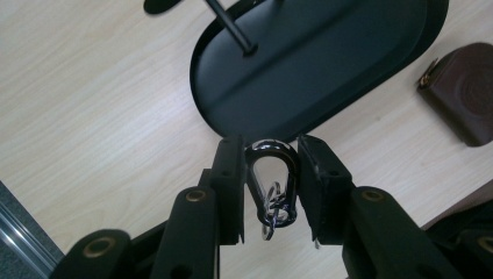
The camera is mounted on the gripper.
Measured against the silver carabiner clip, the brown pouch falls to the right in the image.
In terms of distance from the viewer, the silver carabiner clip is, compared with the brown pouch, closer.
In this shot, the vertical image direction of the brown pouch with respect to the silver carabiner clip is up.
